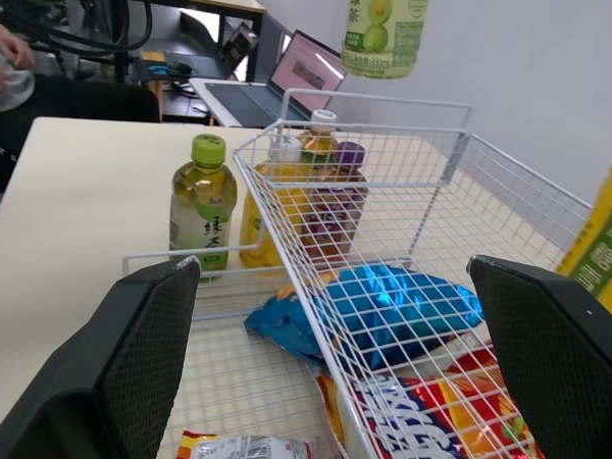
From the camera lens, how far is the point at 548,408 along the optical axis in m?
0.073

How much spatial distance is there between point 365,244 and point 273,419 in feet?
0.872

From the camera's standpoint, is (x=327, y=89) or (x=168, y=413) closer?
(x=168, y=413)

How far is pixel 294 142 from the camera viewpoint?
15.19 inches

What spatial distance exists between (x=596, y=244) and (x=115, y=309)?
0.197 meters

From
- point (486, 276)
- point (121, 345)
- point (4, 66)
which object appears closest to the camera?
point (121, 345)

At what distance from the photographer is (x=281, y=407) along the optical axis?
312 millimetres

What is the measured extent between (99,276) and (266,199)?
0.727ft

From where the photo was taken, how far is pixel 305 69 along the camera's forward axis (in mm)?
1230

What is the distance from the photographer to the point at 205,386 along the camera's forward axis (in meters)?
0.314

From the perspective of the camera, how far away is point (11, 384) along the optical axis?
28.9 centimetres

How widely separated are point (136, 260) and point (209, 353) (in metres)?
0.142

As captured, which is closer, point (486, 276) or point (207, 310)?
point (486, 276)

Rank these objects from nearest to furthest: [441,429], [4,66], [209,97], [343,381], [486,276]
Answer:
[486,276] → [343,381] → [441,429] → [4,66] → [209,97]

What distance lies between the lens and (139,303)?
70 mm

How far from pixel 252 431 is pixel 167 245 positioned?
0.233m

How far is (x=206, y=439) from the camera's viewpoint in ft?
0.886

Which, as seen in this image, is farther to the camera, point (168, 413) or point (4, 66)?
point (4, 66)

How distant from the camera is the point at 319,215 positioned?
0.409 metres

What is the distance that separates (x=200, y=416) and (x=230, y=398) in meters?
0.026

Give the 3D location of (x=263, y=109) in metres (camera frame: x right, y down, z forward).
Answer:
(-0.124, -0.354, 1.174)

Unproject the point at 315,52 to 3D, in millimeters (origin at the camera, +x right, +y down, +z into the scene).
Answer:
(30, -540, 1212)

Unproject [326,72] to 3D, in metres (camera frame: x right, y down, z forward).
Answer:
(0.062, -0.461, 1.171)
